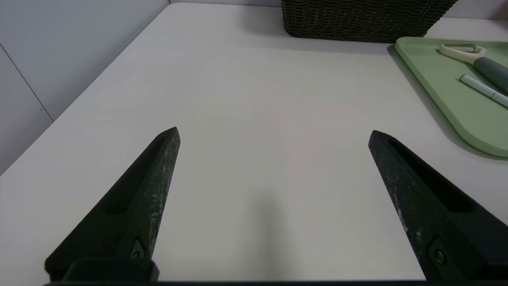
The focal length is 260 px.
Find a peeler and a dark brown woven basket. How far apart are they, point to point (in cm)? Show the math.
Peeler: pixel (468, 53), depth ≈ 38.1 cm
Dark brown woven basket: pixel (378, 21), depth ≈ 40.3 cm
Difference in the image plane ≈ 13.8 cm
Depth difference = 40.3 - 38.1 = 2.2 cm
Distance = sqrt(difference in the image plane^2 + depth difference^2) = sqrt(13.8^2 + 2.2^2) = 14.0 cm
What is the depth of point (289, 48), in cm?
41.0
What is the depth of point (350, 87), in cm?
33.1
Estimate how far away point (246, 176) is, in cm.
22.1
